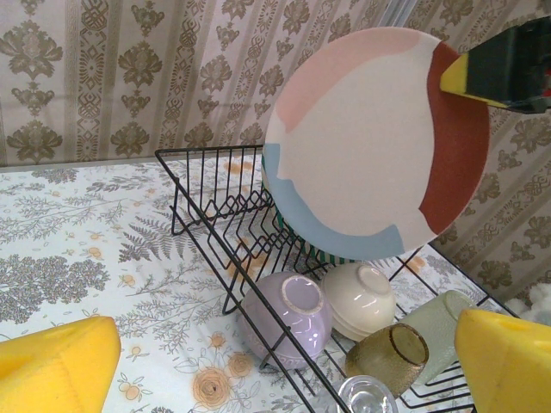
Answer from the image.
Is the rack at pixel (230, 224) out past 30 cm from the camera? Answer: yes
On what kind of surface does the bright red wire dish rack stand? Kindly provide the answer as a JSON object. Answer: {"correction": "The wire dish rack is black, not bright red.", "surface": "a white surface with a floral pattern"}
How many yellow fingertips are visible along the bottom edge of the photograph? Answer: Two yellow fingertips
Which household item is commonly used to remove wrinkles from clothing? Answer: A clothes iron
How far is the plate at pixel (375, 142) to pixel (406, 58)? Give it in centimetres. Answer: about 9.0 cm
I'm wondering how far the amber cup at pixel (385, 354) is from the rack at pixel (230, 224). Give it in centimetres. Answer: about 31.0 cm
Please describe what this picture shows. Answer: A robotic or hand-held gripper holds a multicoloured plate above a black wire rack containing bowls and cups, on a surface with a floral pattern.
